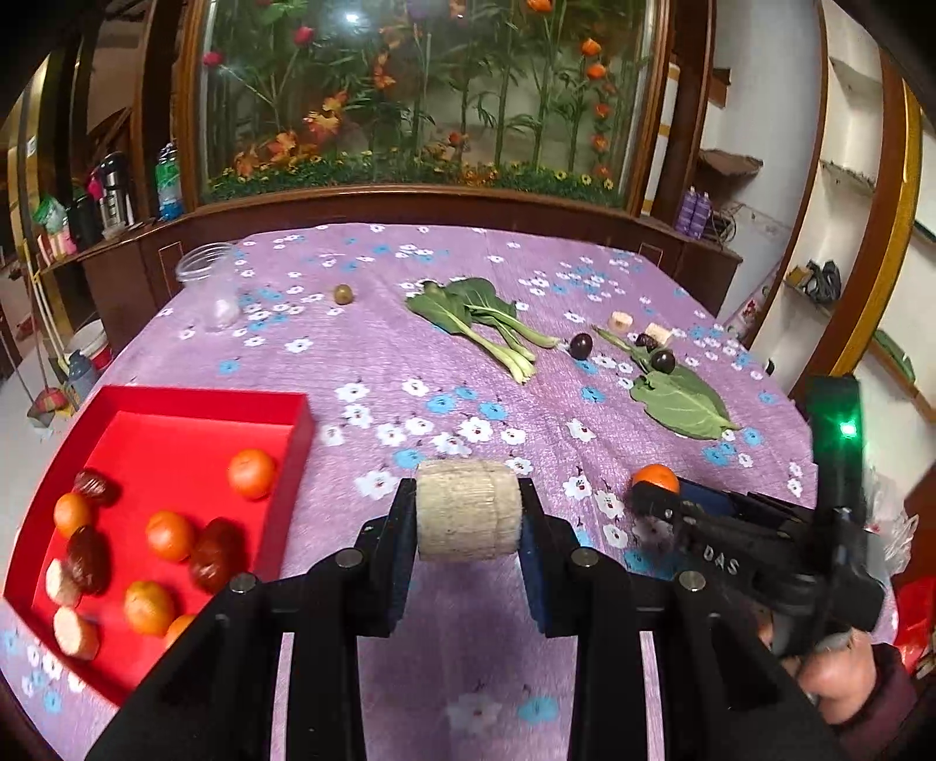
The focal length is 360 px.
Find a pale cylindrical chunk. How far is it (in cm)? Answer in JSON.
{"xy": [466, 500], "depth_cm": 9.8}
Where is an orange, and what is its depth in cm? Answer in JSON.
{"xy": [658, 474], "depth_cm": 21.0}
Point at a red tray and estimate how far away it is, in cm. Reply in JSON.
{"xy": [167, 445], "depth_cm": 21.0}
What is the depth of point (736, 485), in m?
0.240
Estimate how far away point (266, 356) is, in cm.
30.7
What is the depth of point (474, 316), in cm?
38.3
